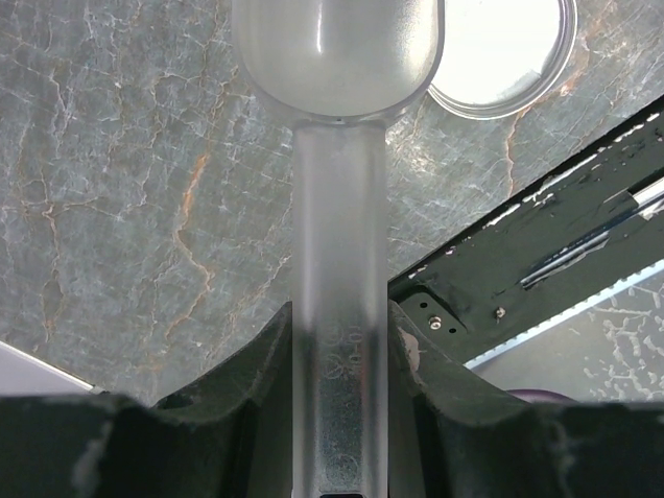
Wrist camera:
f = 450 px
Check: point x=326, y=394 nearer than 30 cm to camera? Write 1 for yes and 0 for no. 1
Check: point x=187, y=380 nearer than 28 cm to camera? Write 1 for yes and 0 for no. 0
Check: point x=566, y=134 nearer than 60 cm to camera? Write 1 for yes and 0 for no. 1
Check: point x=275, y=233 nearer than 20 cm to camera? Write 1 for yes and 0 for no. 0
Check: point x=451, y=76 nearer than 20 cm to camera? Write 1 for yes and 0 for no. 0
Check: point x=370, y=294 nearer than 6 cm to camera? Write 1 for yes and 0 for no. 0
